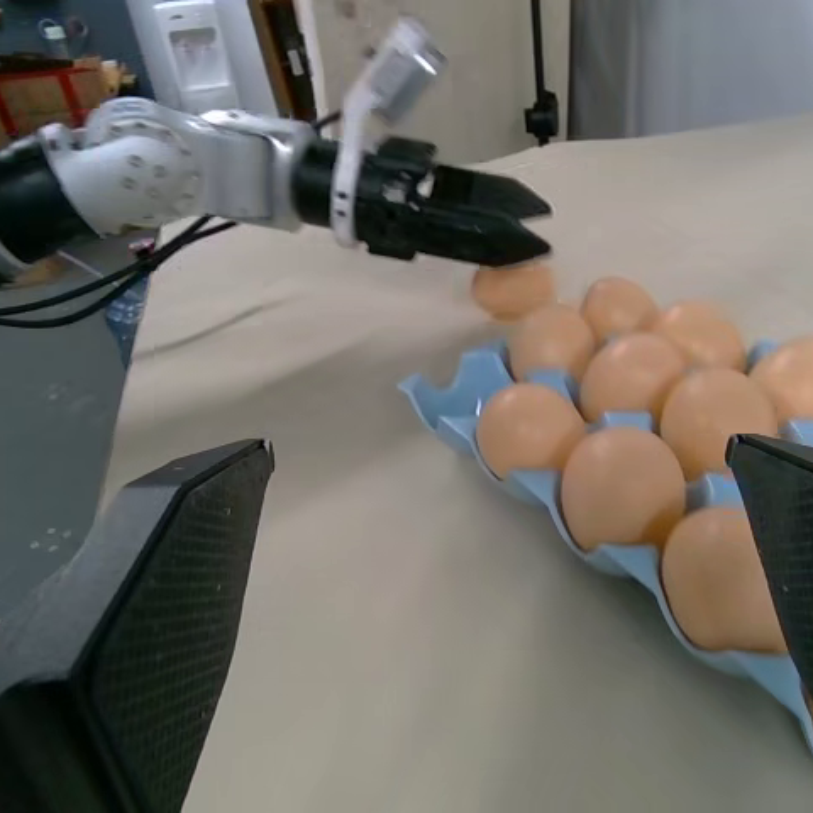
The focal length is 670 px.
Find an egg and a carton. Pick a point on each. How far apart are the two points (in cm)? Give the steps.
Egg: pixel (515, 288), depth ≈ 37.4 cm
Carton: pixel (446, 397), depth ≈ 29.7 cm
Offset across the image ≈ 7.1 cm
Depth offset = 37.4 - 29.7 = 7.7 cm
Total distance = sqrt(offset across the image^2 + depth offset^2) = sqrt(7.1^2 + 7.7^2) = 10.5 cm
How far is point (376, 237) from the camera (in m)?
0.353
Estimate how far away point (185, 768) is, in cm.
7.1
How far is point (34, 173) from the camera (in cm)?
32.3
